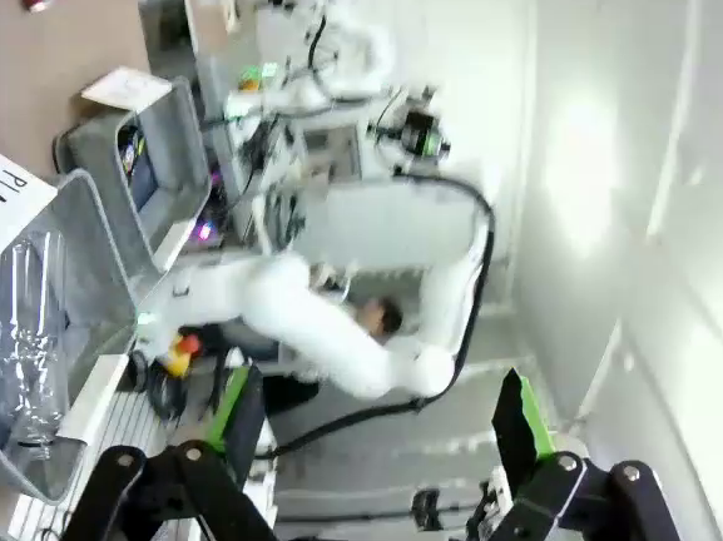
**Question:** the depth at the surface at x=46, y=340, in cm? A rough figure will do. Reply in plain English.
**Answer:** The estimated depth of the surface at x=46, y=340 from the camera is 44 cm.

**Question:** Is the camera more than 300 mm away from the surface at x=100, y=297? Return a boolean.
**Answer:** true

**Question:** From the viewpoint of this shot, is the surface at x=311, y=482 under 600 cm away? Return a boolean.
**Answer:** true

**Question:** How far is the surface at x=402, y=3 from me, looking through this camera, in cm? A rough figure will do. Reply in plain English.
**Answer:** The z-distance from the camera to the surface at x=402, y=3 is 287 cm.

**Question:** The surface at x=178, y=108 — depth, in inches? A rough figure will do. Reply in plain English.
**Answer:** Seen from the camera, the surface at x=178, y=108 lies at a depth of 28 in.

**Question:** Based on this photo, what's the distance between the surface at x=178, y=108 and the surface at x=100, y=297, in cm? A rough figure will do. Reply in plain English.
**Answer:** The straight-line distance between the surface at x=178, y=108 and the surface at x=100, y=297 is 37 cm.

